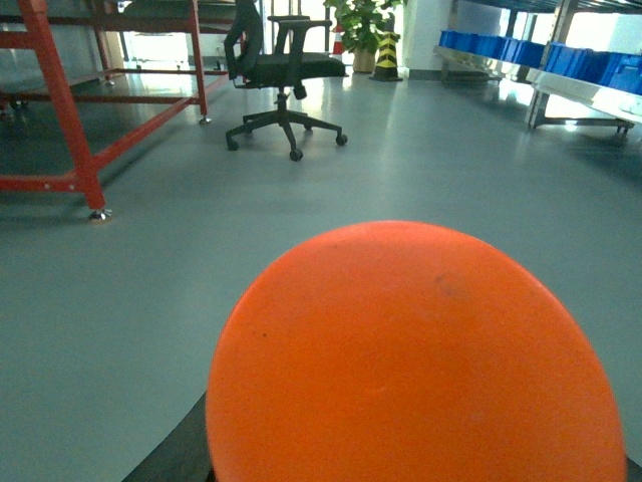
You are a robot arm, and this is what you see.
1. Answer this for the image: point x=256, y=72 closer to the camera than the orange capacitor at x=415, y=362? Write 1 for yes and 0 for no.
0
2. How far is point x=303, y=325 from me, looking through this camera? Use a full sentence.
The z-distance from the camera to point x=303, y=325 is 72 mm.
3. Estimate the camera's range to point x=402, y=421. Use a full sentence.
Point x=402, y=421 sits 63 mm from the camera.
